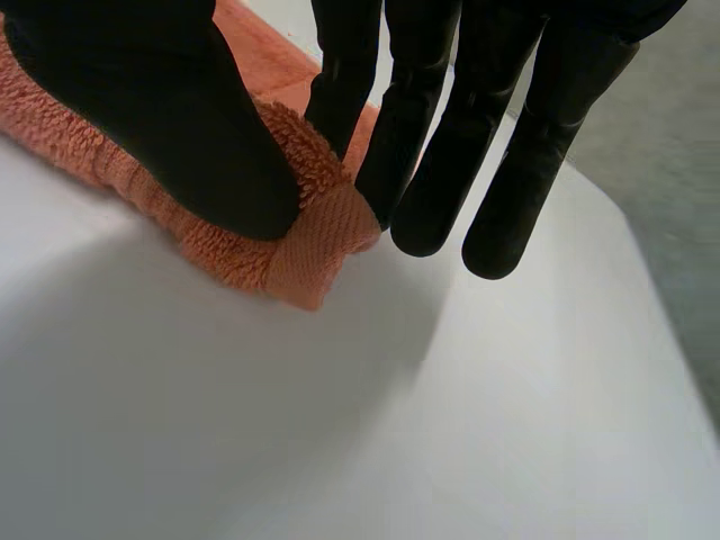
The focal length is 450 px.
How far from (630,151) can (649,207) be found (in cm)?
8.1

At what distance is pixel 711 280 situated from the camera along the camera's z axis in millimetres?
588

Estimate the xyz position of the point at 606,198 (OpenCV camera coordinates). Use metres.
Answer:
(0.305, -0.082, 0.535)

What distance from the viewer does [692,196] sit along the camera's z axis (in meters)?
0.549

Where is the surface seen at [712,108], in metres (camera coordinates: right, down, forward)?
(0.407, -0.180, 0.501)

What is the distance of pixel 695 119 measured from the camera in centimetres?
51.1

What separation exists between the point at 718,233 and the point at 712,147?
0.113 metres

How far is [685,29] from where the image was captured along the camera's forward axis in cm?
47.7

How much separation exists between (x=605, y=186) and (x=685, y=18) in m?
0.194

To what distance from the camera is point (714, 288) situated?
0.591 meters

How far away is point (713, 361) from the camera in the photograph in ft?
2.096

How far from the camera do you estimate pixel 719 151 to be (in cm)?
51.8

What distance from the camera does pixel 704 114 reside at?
506 mm

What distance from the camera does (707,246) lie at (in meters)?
0.571

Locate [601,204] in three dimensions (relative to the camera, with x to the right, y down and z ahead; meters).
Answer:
(0.277, -0.070, 0.498)

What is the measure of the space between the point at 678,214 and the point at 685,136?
99 mm

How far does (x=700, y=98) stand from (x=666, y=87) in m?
0.038
